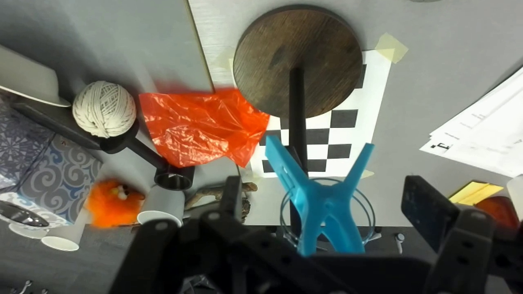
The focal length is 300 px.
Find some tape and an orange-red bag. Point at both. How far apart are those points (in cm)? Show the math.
Tape: pixel (389, 47), depth ≈ 37.9 cm
Orange-red bag: pixel (206, 127), depth ≈ 47.2 cm
Gap across the image ≈ 26.7 cm
Depth gap = 47.2 - 37.9 = 9.3 cm
Distance = √(gap across the image² + depth gap²) = √(26.7² + 9.3²) = 28.3 cm
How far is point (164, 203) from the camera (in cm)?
59.3
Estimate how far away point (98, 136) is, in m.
0.48
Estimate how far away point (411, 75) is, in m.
0.41
